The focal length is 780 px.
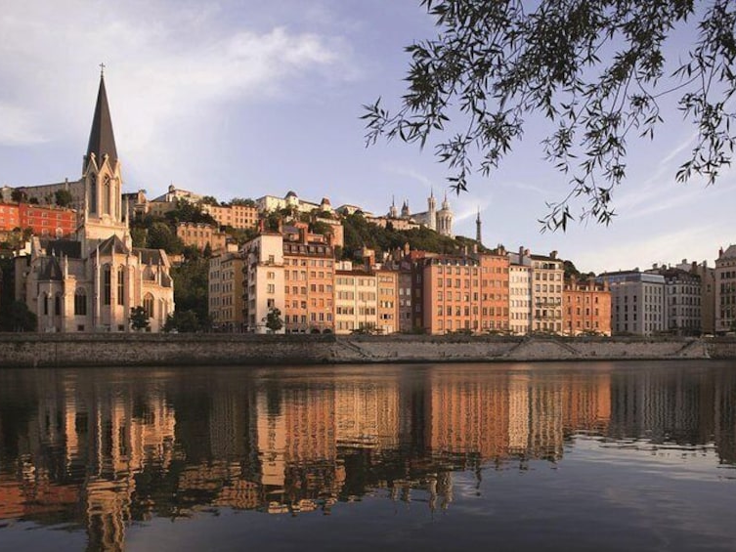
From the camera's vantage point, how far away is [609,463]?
22.1 m

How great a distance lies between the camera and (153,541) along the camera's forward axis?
14100mm

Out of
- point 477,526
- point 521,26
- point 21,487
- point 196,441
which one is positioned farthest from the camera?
point 196,441

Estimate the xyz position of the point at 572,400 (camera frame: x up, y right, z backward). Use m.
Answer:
(-6.92, 11.38, -43.47)

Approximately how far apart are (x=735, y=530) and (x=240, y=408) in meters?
26.3

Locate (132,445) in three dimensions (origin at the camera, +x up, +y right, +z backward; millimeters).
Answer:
(-5441, -7530, -25275)

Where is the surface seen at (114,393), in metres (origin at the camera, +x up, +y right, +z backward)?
(-7.24, -15.61, -48.78)

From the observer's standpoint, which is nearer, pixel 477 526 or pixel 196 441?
pixel 477 526

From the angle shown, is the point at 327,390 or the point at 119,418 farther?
the point at 327,390

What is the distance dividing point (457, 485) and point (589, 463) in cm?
520

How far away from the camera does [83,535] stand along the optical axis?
575 inches

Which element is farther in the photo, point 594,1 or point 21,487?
point 21,487

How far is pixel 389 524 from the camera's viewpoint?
1530 cm

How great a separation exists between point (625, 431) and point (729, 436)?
3656mm

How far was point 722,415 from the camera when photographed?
35.4 meters

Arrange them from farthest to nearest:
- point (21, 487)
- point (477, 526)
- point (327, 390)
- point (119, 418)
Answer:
point (327, 390) → point (119, 418) → point (21, 487) → point (477, 526)

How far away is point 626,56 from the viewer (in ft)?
37.2

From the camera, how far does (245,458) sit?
2268 centimetres

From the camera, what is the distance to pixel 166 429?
29.6 m

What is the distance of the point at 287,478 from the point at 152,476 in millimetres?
3446

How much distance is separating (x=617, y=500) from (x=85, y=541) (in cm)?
1105

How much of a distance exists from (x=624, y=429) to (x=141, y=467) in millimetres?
18454

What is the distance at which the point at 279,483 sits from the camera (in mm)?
19227
